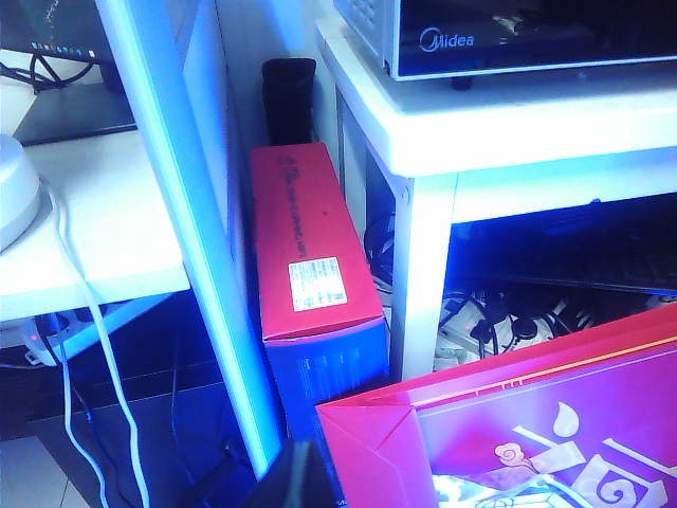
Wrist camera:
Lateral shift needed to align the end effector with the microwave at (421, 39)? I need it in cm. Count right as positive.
+5.8
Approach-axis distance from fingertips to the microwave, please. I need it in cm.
30.1
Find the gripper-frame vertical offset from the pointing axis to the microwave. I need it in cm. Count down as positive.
-4.8
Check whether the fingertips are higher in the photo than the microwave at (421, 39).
no
